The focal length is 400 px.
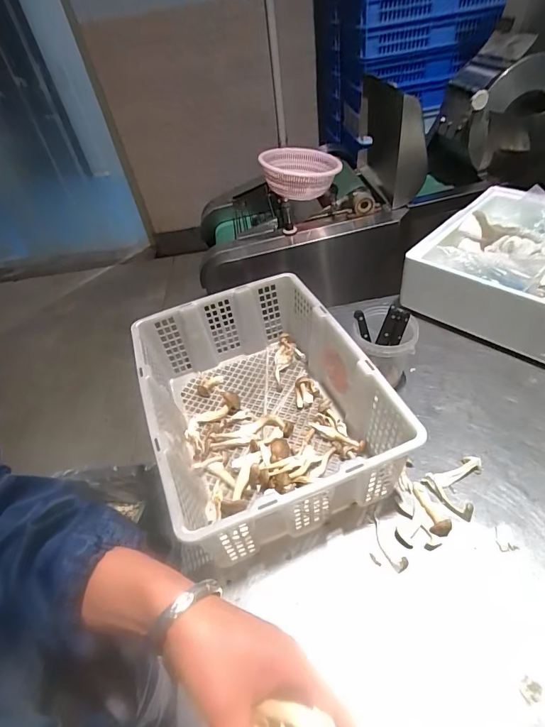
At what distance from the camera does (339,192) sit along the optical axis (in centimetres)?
153.3

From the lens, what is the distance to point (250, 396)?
2.784ft

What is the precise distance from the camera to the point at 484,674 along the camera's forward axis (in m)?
0.495

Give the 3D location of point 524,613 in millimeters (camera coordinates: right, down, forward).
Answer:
(334, 331, 532)

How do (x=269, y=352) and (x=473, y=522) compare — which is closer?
(x=473, y=522)

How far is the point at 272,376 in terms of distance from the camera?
0.879 m

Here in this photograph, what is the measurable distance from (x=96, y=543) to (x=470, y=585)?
0.510 meters

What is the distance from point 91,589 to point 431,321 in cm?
87.1

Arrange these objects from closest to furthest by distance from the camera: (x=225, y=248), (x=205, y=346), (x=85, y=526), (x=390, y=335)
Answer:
(x=85, y=526) < (x=390, y=335) < (x=205, y=346) < (x=225, y=248)

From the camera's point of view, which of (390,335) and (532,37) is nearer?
(390,335)

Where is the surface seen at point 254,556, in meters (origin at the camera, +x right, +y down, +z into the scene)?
(-0.027, 0.293, 0.610)

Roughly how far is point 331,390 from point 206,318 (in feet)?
1.007

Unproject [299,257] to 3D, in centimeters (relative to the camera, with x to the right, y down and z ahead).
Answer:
(9.4, -37.3, 141.3)

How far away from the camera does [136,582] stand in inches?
10.91

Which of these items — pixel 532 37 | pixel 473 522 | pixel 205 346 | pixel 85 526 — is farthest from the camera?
pixel 532 37

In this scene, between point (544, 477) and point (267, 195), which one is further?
point (267, 195)

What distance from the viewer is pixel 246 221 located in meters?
1.765

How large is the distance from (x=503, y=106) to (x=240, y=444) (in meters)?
1.761

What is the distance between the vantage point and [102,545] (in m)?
0.305

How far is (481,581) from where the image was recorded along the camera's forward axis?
0.560 meters

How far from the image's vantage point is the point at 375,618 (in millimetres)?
552

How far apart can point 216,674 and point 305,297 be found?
66.1 cm

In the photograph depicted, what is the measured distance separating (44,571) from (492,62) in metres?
2.812
